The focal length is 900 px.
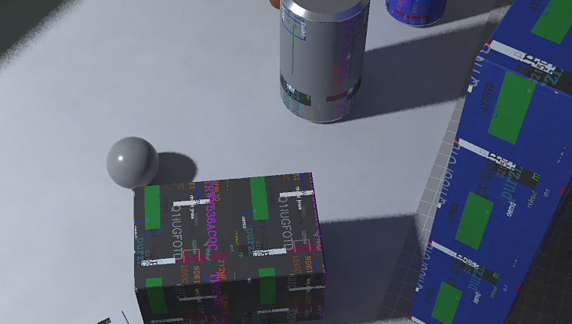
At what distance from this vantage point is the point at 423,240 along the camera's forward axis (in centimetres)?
66.3

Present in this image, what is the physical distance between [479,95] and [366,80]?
33.4cm

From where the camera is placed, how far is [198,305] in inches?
23.27

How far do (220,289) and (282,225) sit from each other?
2.28 inches

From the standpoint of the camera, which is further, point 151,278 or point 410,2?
point 410,2

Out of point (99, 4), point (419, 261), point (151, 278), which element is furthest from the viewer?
point (99, 4)

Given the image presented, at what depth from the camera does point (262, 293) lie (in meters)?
0.587

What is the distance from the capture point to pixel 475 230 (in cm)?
50.5

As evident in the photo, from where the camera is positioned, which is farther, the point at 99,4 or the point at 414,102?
the point at 99,4

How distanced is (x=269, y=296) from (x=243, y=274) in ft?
0.102

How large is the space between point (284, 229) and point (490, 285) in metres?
0.136

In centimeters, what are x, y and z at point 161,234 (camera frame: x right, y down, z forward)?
(-8.1, 4.7, 58.7)

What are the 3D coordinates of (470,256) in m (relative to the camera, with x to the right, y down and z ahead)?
(0.107, 0.055, 0.526)

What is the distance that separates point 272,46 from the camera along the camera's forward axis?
77.7 cm

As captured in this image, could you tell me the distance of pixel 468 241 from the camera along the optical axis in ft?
1.695

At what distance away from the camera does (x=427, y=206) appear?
0.680m

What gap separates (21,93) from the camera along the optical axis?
745 mm
